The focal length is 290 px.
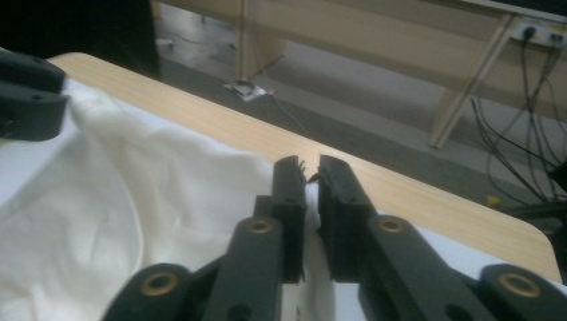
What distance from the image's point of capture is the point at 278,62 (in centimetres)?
214.9

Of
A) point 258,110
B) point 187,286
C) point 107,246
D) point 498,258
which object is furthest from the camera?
point 258,110

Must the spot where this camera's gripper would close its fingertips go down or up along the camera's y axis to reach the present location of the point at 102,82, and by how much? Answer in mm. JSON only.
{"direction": "up", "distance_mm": 135}

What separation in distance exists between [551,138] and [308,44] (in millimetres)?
1459

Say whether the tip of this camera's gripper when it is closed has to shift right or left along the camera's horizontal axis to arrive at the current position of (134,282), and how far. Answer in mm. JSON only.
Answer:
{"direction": "left", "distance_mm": 36}

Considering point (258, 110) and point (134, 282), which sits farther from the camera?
point (258, 110)

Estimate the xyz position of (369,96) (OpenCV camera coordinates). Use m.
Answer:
(0.573, -0.423, 1.926)

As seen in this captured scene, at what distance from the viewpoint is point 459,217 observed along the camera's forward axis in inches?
13.67

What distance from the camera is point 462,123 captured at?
179.5 centimetres

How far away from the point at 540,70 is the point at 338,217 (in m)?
1.544

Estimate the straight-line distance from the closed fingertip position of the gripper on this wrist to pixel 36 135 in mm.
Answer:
177

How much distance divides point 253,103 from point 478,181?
4.071 ft

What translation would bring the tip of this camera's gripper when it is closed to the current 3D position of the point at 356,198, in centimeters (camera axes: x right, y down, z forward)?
(1.0, 0.3, -3.7)

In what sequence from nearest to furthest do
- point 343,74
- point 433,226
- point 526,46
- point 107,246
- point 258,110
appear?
point 107,246 → point 433,226 → point 526,46 → point 258,110 → point 343,74

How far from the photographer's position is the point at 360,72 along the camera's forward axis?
2185mm

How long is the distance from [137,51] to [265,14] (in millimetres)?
688

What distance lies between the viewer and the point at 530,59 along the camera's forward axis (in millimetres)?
1161

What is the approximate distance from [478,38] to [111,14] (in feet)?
4.856

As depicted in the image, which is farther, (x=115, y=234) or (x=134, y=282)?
(x=115, y=234)

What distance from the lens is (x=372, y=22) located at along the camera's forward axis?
135.1 cm

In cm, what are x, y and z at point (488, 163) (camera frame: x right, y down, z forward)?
(108.2, 1.6, 152.1)

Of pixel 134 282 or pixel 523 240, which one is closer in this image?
pixel 134 282

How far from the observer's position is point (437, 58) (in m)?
1.326

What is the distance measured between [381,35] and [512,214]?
3.097 ft

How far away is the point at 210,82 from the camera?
5.861 feet

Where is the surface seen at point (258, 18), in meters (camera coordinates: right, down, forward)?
(-0.134, -0.780, 1.584)

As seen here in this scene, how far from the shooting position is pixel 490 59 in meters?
1.231
